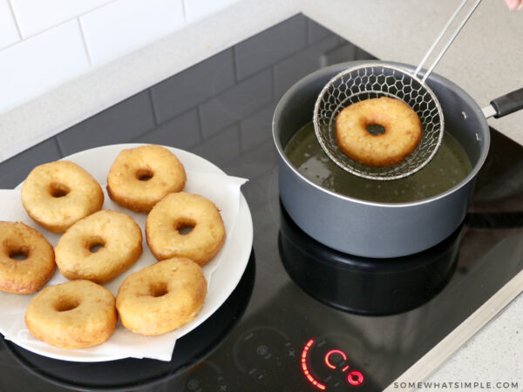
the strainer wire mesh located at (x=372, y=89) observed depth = 97.2 cm
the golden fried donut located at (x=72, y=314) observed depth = 80.4 cm
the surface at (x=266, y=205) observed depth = 95.1 cm
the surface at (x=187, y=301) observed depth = 81.3 cm
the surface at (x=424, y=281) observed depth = 88.3 cm
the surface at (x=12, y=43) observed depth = 102.1 cm
